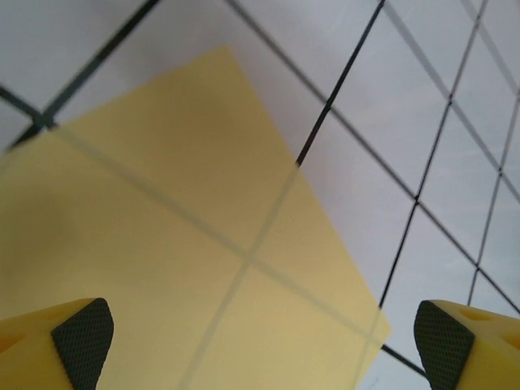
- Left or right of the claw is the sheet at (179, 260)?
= left
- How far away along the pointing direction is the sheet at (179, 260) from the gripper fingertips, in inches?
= 1.6
